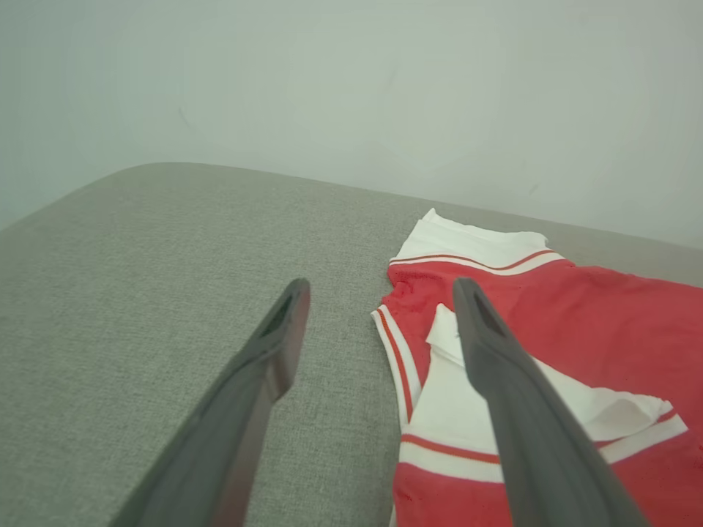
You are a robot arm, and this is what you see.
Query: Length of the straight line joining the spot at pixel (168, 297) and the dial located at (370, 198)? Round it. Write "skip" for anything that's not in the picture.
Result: skip
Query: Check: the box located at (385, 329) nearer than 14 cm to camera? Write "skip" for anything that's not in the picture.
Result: skip
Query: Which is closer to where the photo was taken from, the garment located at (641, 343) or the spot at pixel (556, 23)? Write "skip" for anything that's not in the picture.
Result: the garment located at (641, 343)
